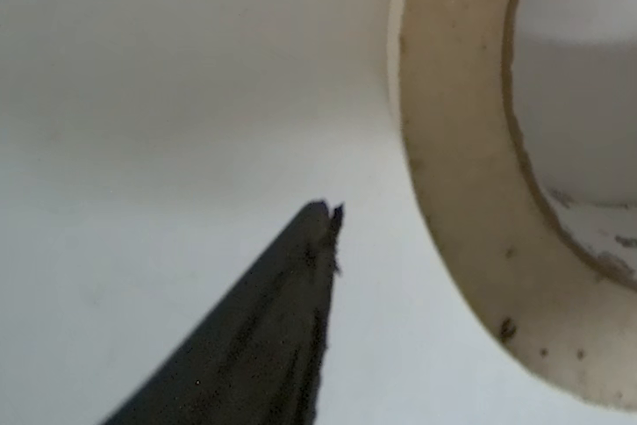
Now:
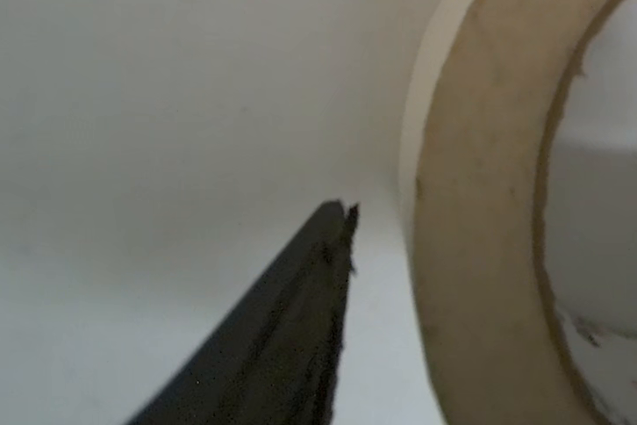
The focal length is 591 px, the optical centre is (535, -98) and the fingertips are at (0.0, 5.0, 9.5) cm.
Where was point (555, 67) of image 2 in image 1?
out of view
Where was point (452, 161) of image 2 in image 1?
[431, 26]
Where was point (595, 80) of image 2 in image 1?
out of view
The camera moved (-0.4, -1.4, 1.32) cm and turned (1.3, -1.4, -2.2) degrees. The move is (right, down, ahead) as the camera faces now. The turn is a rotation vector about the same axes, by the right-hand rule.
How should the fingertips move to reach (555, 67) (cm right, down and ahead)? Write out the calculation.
Same point in image 1: out of view, so can't triangulate
Depth by eye ≈ 8.7 cm
Right of the camera = (x − centre x) × depth ÷ focal length = (555 − 535) × 8.7 ÷ 591 = 0.3 cm
Down from the camera = (y − centre y) × depth ÷ focal length = (67 − (-98)) × 8.7 ÷ 591 = 2.4 cm
From the fingertips = (right, down, depth) − fingertips = (0.3, 2.4, 8.7) − (0.0, 5.0, 9.5) = (0.3, -2.6, -0.8) cm
Would closing now pinch that exact spot? no
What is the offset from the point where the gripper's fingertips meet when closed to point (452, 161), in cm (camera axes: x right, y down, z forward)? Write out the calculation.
Same point in image 1: (431, 26)
Lens distortion: small
Corrected for the turn = (431, 26) rotated by (-1.3, 1.4, 2.2) degrees = (440, 36)
Shift in y = 36 − 161 = -125 px
Pixels from centre = 36 − (-98) = 134 px
Depth = (focal length × move down − pixels from centre × move ahead) ÷ shift = (591 × (-1.4) − 134 × 1.32) ÷ (-125) = (-827.4 − 176.88) ÷ (-125) = -1004.28 ÷ (-125) = 8.0 cm
Right of the camera ≈ -1.1 cm
Down from the camera ≈ 3.3 cm
From the fingertips = (right, down, depth) − fingertips = (-1.1, 3.3, 8.0) − (0.0, 5.0, 9.5) = (-1.1, -1.7, -1.5) cm
Would closing now pinch that exact spot? no
